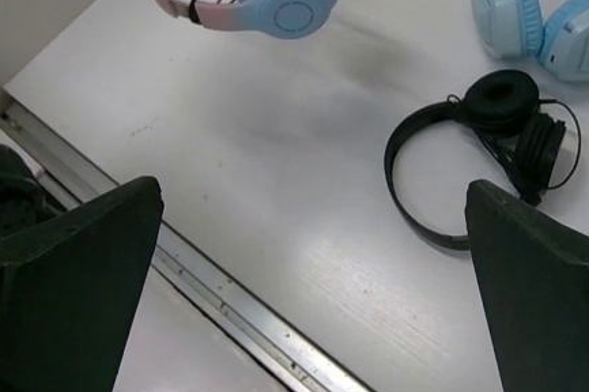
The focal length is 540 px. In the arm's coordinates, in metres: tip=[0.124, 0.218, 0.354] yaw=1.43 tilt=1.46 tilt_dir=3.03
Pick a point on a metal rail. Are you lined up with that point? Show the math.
Metal rail: pixel (252, 331)
Spot straight below the gripper: (441, 374)
Gap right in the picture: about -0.166 m
Gap up in the picture: about 0.041 m
Picture right, in the arm's axes = (cos(yaw), sin(yaw)) = (cos(1.43), sin(1.43)) = (0.140, 0.990)
Picture up, in the arm's axes = (-sin(yaw), cos(yaw)) = (-0.990, 0.140)
Move = gap right * picture right + gap up * picture up = -0.166 * (0.140, 0.990) + 0.041 * (-0.990, 0.140) = (-0.064, -0.159) m
Target = tip + move = (0.124, 0.218) + (-0.064, -0.159) = (0.060, 0.059) m
Distance to move = sqrt((-0.064)^2 + (-0.159)^2) = 0.171 m
Lined up (within 0.02 m)? 0.171 >= 0.02, so no
